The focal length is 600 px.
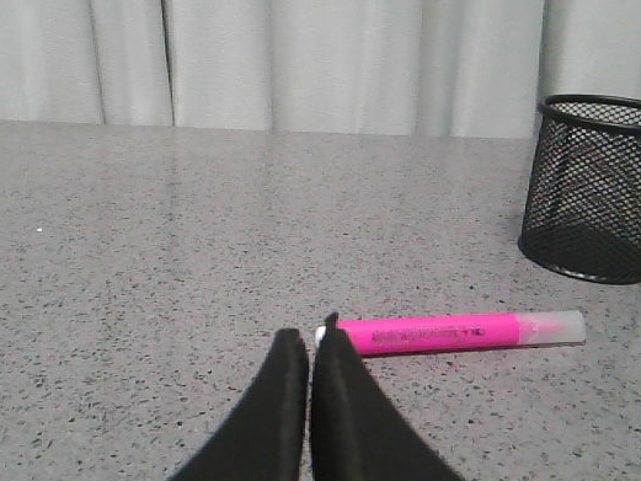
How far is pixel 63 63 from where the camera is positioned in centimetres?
60.1

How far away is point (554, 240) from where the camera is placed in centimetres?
37.9

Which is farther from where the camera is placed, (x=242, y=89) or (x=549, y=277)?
(x=242, y=89)

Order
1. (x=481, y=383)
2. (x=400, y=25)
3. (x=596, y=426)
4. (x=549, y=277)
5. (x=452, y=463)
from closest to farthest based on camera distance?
(x=452, y=463) → (x=596, y=426) → (x=481, y=383) → (x=549, y=277) → (x=400, y=25)

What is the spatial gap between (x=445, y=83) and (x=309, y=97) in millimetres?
151

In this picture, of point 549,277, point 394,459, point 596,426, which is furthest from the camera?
point 549,277

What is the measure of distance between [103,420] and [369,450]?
0.642ft

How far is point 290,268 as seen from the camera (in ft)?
1.196

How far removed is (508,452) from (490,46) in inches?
19.42

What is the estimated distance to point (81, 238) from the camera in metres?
0.390

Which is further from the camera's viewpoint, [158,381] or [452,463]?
[158,381]

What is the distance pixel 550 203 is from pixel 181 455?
262 mm

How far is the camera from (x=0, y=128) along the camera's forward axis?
0.603 meters

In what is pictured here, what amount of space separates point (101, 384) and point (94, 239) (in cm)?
15.0

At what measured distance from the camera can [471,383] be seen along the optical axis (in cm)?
27.7

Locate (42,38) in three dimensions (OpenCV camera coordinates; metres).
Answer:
(-0.274, -0.199, 0.587)

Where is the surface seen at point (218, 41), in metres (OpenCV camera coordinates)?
(-0.104, -0.203, 0.604)

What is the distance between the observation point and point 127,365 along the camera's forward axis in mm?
274

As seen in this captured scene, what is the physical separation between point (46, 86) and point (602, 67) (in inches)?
22.92

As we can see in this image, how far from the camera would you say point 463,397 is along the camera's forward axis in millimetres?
268

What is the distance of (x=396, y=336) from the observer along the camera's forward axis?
28.7 cm

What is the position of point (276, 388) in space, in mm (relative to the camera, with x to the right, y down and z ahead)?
(-6, 21, 90)

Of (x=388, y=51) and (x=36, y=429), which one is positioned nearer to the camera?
(x=36, y=429)
